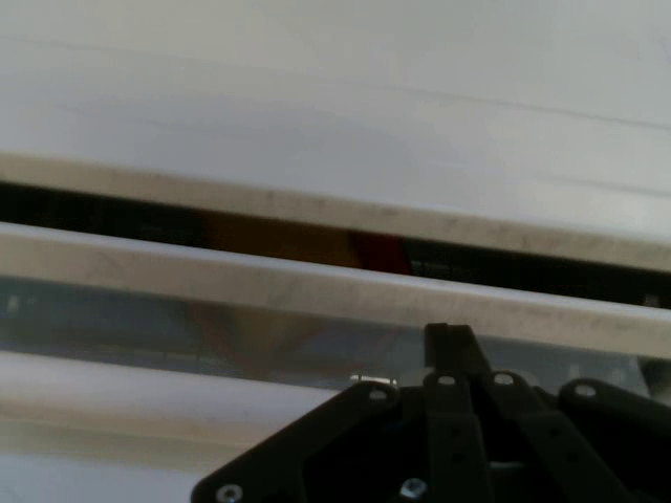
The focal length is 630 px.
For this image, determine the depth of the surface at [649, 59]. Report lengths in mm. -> 284 millimeters.
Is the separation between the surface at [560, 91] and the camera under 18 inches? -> Yes.
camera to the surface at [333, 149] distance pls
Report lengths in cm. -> 23.3 centimeters.
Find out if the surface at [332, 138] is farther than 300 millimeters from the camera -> No.
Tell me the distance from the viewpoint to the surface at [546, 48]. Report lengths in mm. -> 279 millimeters.
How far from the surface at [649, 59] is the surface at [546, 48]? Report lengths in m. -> 0.047 meters.
